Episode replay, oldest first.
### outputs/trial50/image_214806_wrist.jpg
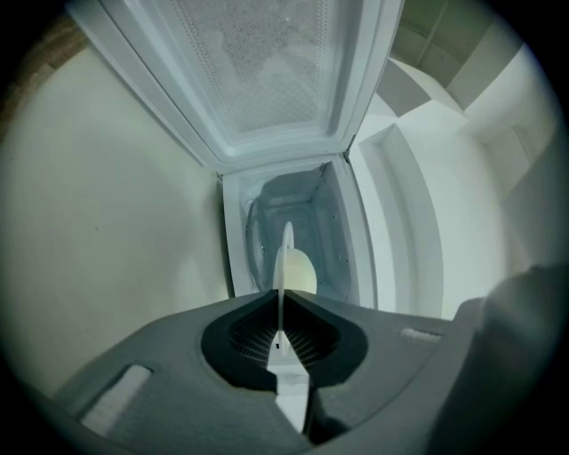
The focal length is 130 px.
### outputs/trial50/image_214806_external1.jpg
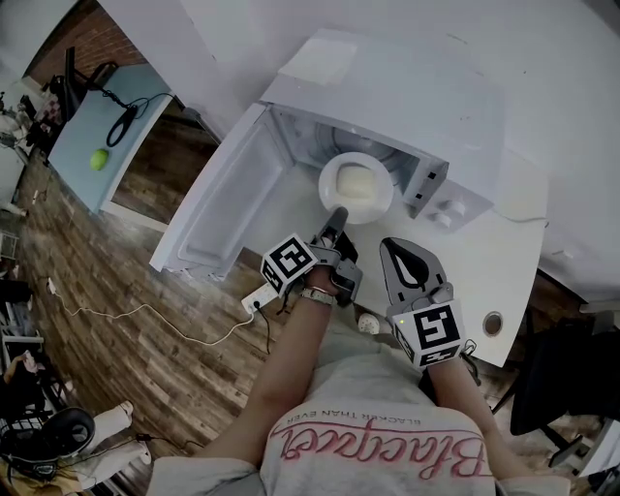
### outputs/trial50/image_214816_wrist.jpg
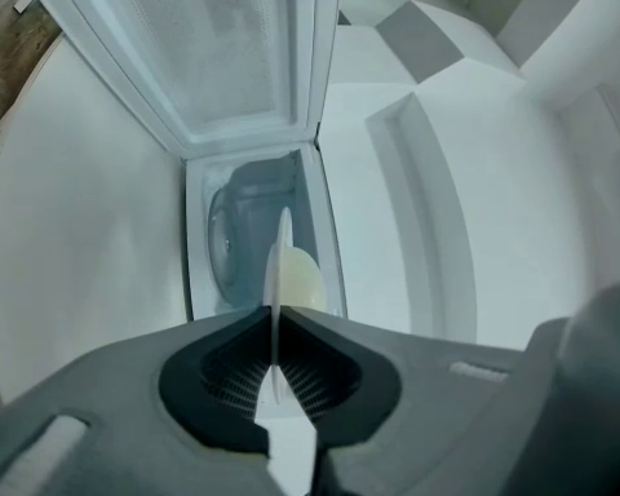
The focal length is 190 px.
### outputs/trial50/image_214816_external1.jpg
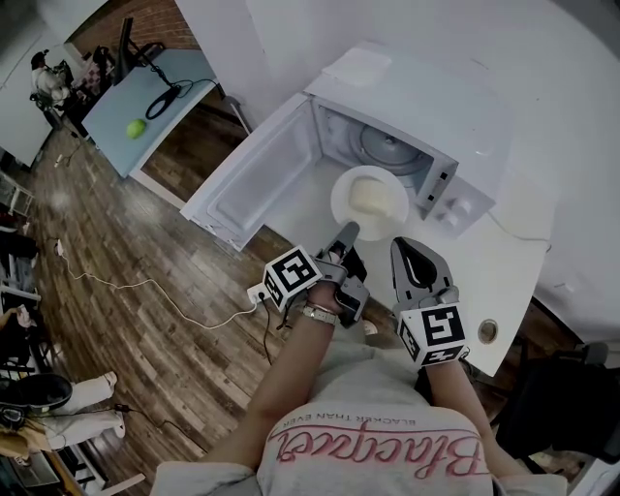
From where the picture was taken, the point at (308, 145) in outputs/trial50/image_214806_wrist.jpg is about 19.1 cm away.
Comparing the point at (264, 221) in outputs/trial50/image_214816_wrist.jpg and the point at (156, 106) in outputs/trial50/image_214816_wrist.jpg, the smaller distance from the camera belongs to the point at (156, 106) in outputs/trial50/image_214816_wrist.jpg.
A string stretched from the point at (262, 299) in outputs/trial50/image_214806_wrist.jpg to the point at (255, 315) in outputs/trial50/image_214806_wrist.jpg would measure 1.6 cm.
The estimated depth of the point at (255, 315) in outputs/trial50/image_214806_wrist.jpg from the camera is 7.4 cm.
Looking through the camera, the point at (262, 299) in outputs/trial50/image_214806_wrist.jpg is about 8.9 cm away.
